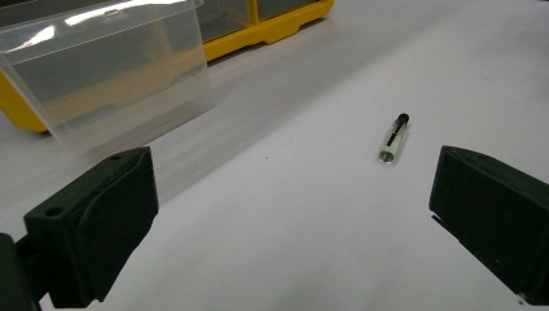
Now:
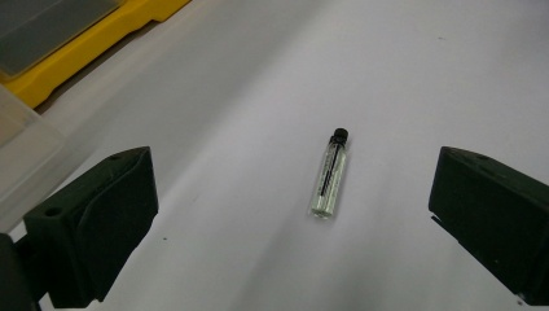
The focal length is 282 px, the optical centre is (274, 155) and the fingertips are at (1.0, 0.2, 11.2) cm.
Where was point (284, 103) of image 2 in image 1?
[360, 97]
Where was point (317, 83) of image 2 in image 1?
[387, 90]
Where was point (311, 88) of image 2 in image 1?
[382, 92]
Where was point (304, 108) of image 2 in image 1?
[376, 102]
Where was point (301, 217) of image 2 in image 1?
[370, 158]
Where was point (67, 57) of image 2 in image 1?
[209, 49]
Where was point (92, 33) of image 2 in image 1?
[225, 39]
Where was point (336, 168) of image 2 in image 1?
[399, 134]
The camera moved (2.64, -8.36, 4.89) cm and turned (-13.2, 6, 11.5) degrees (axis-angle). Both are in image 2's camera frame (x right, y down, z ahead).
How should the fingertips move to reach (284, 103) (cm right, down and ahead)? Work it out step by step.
In image 1: (360, 97)
Lens distortion: small
Without the rotation = (360, 97) rotated by (13.2, -6, -11.5) degrees = (314, 13)
Shift in y = 13 - 103 = -90 px
Pixels from centre = 13 - 155 = -142 px
Depth = (focal length · move down - pixels from centre · move ahead) / shift = (282 · (-8.36) - (-142) · 4.89) / (-90) = (-2357.52 - (-694.38)) / (-90) = -1663.14 / (-90) = 18.5 cm
Right of the camera = (x - centre x) · depth / focal length = (284 - 274) · 18.5 / 282 = 0.7 cm
Down from the camera = (y - centre y) · depth / focal length = (103 - 155) · 18.5 / 282 = -3.4 cm
Offset = (right, down, depth) - fingertips = (0.7, -3.4, 18.5) - (1.0, 0.2, 11.2) = (-0.3, -3.6, 7.3) cm
Between the fingers? no
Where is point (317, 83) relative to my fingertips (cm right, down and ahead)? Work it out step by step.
In image 1: (387, 90)
Lens distortion: small
Without the rotation = (387, 90) rotated by (13.2, -6, -11.5) degrees = (340, 0)
Shift in y = 0 - 83 = -83 px
Pixels from centre = 0 - 155 = -155 px
Depth = (focal length · move down - pixels from centre · move ahead) / shift = (282 · (-8.36) - (-155) · 4.89) / (-83) = (-2357.52 - (-757.95)) / (-83) = -1599.57 / (-83) = 19.3 cm
Right of the camera = (x - centre x) · depth / focal length = (317 - 274) · 19.3 / 282 = 2.9 cm
Down from the camera = (y - centre y) · depth / focal length = (83 - 155) · 19.3 / 282 = -4.9 cm
Offset = (right, down, depth) - fingertips = (2.9, -4.9, 19.3) - (1.0, 0.2, 11.2) = (1.9, -5.1, 8.1) cm
Between the fingers? no
